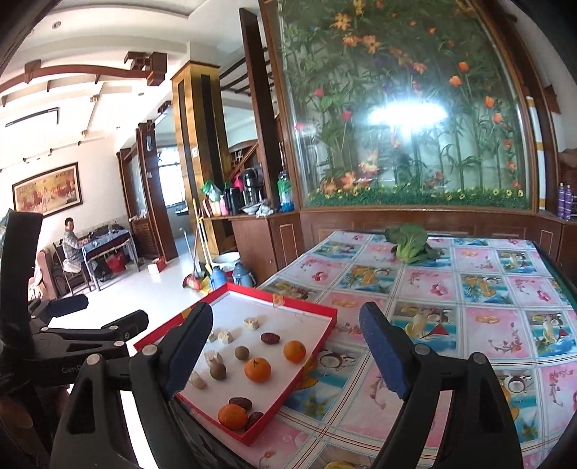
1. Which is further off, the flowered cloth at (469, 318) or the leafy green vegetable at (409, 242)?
leafy green vegetable
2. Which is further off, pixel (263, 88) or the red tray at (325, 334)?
pixel (263, 88)
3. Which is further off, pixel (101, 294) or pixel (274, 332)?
pixel (101, 294)
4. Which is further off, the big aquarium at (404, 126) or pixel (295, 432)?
big aquarium at (404, 126)
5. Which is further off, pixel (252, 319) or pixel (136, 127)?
pixel (136, 127)
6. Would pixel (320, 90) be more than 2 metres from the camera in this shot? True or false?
false
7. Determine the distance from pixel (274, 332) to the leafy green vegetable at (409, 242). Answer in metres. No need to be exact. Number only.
0.39
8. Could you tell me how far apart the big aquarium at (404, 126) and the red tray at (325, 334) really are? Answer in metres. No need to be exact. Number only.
1.37
